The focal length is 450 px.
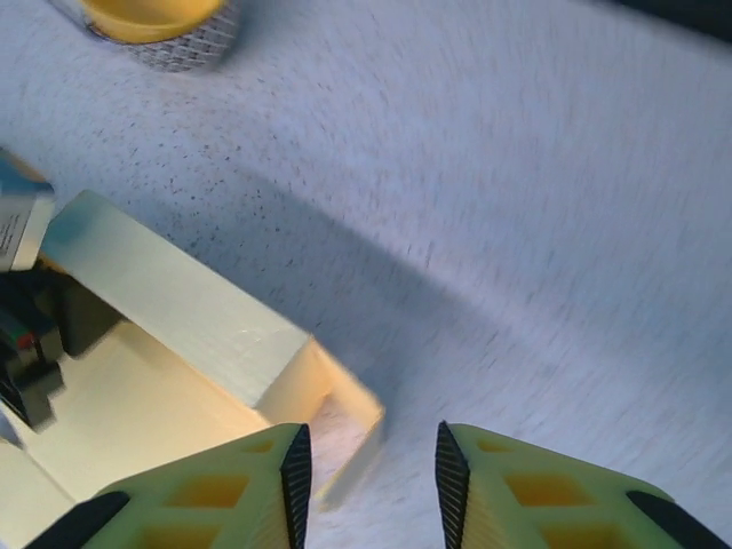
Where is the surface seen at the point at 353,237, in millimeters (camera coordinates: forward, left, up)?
(314, 10, 29)

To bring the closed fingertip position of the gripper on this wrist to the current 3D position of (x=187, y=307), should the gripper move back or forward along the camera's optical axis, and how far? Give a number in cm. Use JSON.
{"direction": "forward", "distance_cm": 10.8}

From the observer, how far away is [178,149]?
354 mm

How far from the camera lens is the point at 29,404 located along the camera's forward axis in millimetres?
207

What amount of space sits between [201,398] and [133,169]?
193 millimetres

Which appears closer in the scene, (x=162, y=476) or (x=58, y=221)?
(x=162, y=476)

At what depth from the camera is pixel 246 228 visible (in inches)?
12.78

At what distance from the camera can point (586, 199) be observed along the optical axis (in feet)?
1.002

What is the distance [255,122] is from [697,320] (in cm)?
33.8

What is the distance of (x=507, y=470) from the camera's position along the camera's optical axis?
2.70 inches

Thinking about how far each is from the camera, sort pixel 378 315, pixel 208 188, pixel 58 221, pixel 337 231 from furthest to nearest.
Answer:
pixel 208 188, pixel 337 231, pixel 378 315, pixel 58 221

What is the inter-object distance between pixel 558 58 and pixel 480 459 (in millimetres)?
363

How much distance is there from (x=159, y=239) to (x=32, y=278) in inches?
2.48

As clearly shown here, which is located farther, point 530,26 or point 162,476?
point 530,26

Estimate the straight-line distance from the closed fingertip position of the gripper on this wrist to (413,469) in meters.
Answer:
0.187

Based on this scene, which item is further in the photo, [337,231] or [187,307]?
[337,231]

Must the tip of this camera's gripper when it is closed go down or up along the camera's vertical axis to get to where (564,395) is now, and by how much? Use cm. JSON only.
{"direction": "down", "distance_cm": 3.5}

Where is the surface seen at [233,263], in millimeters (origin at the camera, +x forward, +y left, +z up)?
(316, 94, 11)

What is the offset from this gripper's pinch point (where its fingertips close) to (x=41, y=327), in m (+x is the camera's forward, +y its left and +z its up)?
(0.104, 0.146, 0.013)

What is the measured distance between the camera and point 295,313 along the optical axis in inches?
11.80

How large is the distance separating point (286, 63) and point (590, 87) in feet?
0.791

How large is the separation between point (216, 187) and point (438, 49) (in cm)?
20.8

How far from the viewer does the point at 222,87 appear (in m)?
0.370

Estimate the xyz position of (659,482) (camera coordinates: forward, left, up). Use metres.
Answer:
(0.246, -0.162, -0.113)

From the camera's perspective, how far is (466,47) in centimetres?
35.8

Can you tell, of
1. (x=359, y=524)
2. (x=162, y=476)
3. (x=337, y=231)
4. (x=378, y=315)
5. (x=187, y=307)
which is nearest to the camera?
(x=162, y=476)

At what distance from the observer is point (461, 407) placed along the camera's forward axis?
270mm
